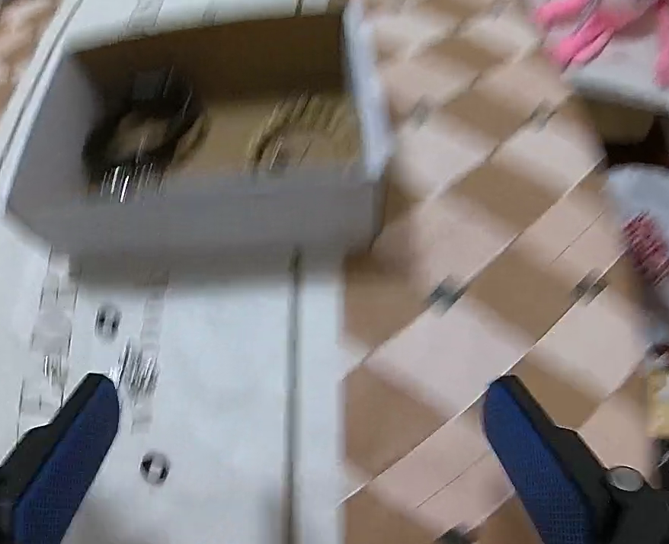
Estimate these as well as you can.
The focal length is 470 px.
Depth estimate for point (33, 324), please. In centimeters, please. Approximately 23.2cm.
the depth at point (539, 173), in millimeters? Close to 262mm.
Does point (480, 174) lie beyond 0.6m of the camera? no
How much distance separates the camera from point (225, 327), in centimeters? The camera is 23.1cm from point (225, 327).
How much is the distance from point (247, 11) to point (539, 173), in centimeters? Best guess: 19.5cm.
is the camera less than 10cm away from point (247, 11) no
